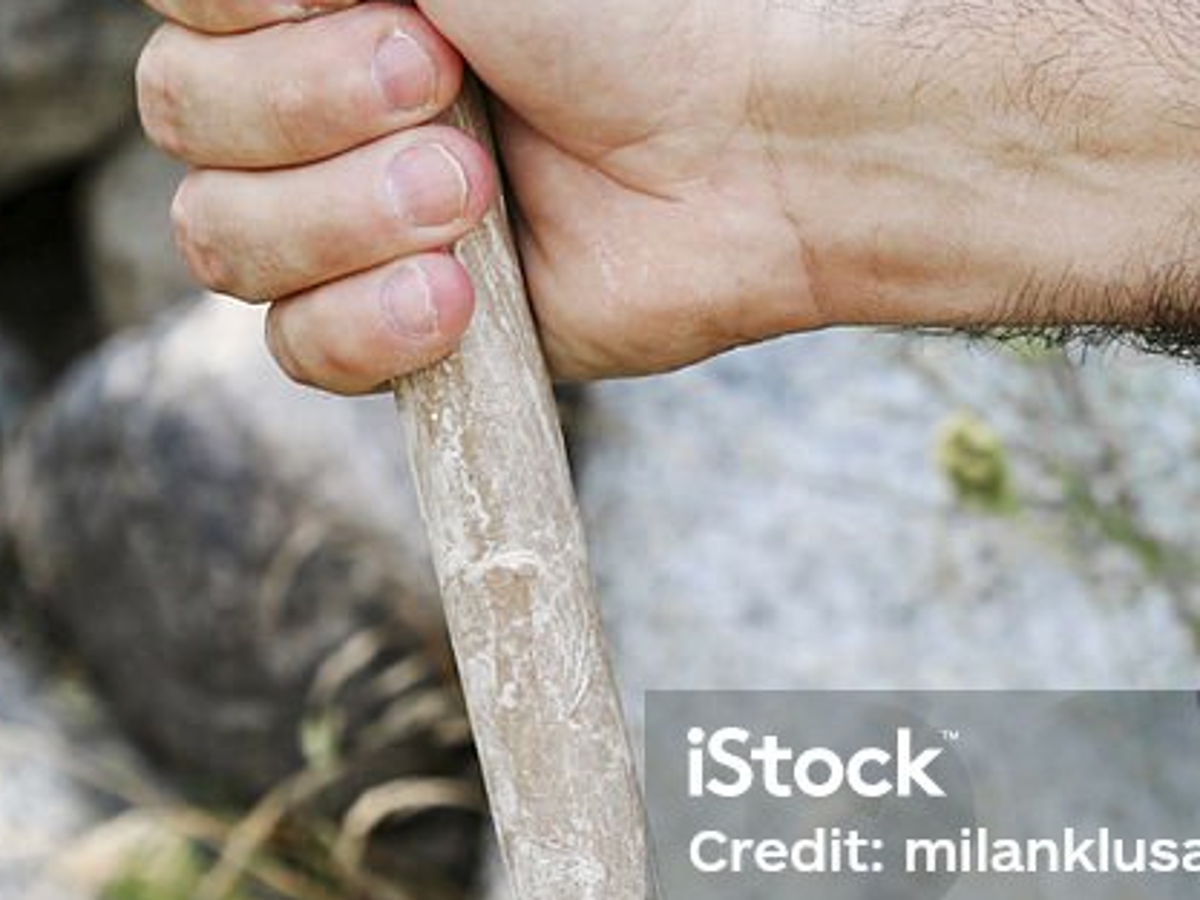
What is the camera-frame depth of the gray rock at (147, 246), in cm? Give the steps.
Opposite edges: (118, 146), (149, 322)
Actual size across the view ≈ 21.5 cm
Apparent size = √((149 − 118)² + (322 − 146)²) = 179 px
Focal length ≈ 2750 px
Distance from the camera = focal length × actual size ÷ apparent size = 2750 × 21.5 ÷ 179 = 330.3 cm
